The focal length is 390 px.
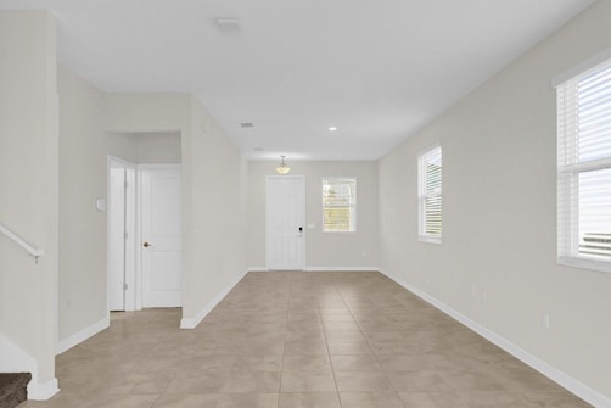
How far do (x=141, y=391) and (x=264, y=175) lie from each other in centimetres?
714

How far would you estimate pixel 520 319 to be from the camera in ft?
11.6

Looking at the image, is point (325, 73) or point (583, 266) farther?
point (325, 73)

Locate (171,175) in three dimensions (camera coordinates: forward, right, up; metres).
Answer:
(5.56, -1.90, 0.39)

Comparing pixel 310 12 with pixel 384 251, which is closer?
pixel 310 12

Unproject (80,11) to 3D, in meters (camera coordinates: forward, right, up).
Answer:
(2.90, -1.63, 1.39)

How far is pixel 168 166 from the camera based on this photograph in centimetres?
551

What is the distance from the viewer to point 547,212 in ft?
10.5

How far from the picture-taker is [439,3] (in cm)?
277

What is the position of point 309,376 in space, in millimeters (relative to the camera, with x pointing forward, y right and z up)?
(3144, 33, -1406)

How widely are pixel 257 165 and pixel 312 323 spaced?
18.6ft

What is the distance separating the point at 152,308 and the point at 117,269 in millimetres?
739

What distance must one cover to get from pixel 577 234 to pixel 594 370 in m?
0.95

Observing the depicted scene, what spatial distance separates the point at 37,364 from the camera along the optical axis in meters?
2.78

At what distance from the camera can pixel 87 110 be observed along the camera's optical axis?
430 centimetres

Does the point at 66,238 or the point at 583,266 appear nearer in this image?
the point at 583,266

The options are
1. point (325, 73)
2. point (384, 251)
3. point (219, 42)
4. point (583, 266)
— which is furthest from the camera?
point (384, 251)

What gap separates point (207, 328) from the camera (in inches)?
181

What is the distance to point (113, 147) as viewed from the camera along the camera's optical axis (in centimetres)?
490

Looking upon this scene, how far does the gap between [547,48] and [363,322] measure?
3.40m

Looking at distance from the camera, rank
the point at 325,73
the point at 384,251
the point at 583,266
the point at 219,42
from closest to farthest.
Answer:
the point at 583,266 → the point at 219,42 → the point at 325,73 → the point at 384,251

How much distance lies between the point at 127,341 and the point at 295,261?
19.2ft

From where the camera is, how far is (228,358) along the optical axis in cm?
358
